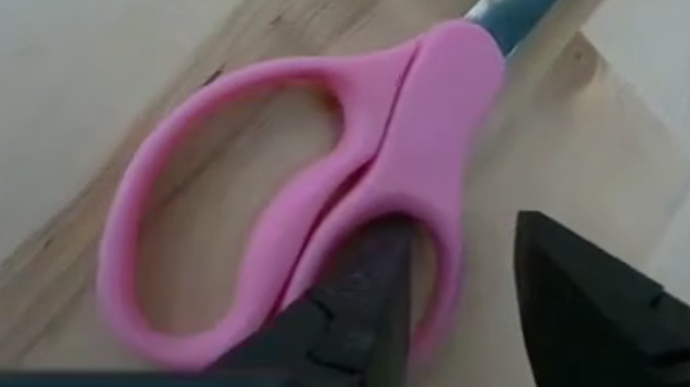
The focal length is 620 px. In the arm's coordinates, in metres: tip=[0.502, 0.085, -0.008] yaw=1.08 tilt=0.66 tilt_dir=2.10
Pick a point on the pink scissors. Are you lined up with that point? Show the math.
Pink scissors: at (334, 194)
Going straight down, the gripper lands at: (463, 239)
Gap right in the image ≈ -0.023 m
Gap up in the image ≈ 0.007 m
Image right, in the arm's axes = (cos(yaw), sin(yaw)) = (cos(1.08), sin(1.08)) = (0.471, 0.882)
Image up, in the arm's axes = (-sin(yaw), cos(yaw)) = (-0.882, 0.471)
Move = gap right × image right + gap up × image up = -0.023 × (0.471, 0.882) + 0.007 × (-0.882, 0.471) = (-0.017, -0.017) m
Goal = tip + move = (0.502, 0.085) + (-0.017, -0.017) = (0.485, 0.068) m
Distance to move = √((-0.017)² + (-0.017)²) = 0.024 m
Lined up (within 0.02 m)? 0.024 ≥ 0.02, so no
